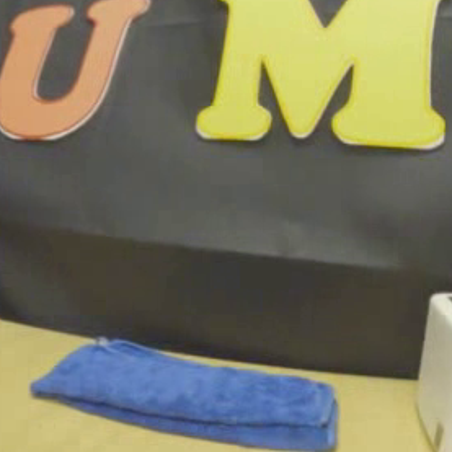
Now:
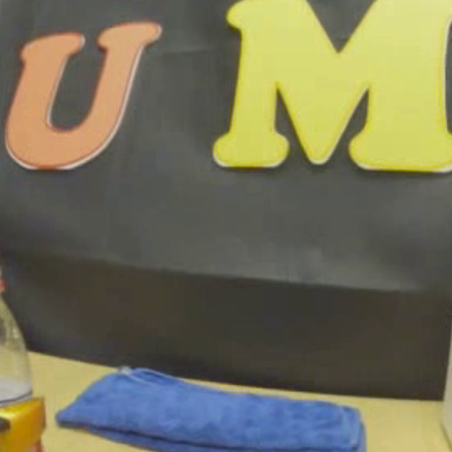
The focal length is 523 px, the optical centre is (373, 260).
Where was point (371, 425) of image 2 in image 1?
[343, 402]
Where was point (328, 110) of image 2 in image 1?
[312, 84]
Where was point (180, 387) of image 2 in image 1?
[155, 359]
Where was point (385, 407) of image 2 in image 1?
[359, 384]
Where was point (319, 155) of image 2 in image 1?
[301, 129]
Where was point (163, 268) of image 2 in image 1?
[142, 240]
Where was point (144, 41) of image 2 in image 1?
[132, 14]
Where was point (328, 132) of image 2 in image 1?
[312, 107]
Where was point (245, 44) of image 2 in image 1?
[232, 18]
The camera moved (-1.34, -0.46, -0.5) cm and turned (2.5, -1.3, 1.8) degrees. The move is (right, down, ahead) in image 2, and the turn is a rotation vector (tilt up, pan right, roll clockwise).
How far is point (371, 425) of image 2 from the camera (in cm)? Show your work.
Same point in image 1: (343, 402)
Lens distortion: too large to triangulate
Depth by eye ≈ 61.3 cm
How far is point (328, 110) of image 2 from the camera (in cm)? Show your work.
Same point in image 1: (312, 84)
Lens distortion: too large to triangulate
Depth by eye ≈ 68.1 cm
